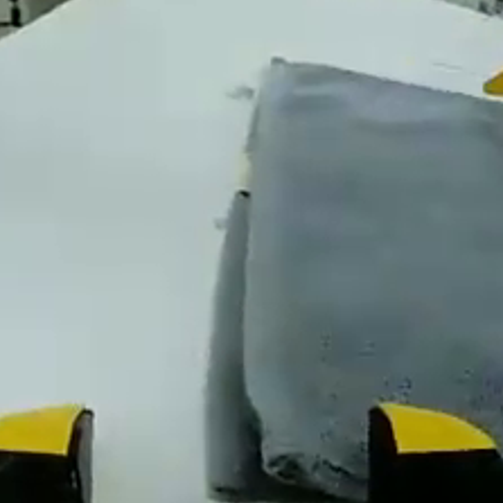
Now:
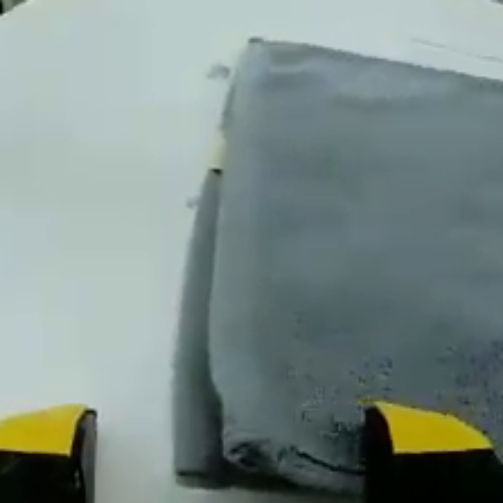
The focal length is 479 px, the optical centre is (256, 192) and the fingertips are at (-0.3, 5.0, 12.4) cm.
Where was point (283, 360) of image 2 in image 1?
[312, 380]
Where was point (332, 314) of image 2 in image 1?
[356, 336]
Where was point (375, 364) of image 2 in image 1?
[395, 384]
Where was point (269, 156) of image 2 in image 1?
[293, 178]
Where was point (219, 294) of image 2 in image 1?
[252, 315]
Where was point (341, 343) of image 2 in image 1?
[365, 365]
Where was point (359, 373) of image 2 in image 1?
[381, 393]
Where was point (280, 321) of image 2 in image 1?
[308, 342]
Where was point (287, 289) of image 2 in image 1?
[313, 310]
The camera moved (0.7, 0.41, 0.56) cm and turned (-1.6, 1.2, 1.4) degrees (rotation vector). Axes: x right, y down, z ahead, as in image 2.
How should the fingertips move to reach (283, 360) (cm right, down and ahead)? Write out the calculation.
In image 1: (312, 380)
Lens distortion: too large to triangulate
Estimated depth ≈ 13.9 cm
Right of the camera ≈ 0.8 cm
Down from the camera ≈ 5.1 cm
From the fingertips = (right, down, depth) − fingertips = (0.8, 5.1, 13.9) − (-0.3, 5.0, 12.4) = (1.1, 0.1, 1.5) cm
Is that point where the fingertips would close? maybe
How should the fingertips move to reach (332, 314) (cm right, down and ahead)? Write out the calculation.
In image 1: (356, 336)
Lens distortion: too large to triangulate
Estimated depth ≈ 16.1 cm
Right of the camera ≈ 2.7 cm
Down from the camera ≈ 4.2 cm
From the fingertips = (right, down, depth) − fingertips = (2.7, 4.2, 16.1) − (-0.3, 5.0, 12.4) = (3.0, -0.8, 3.7) cm
Is that point where the fingertips would close? no
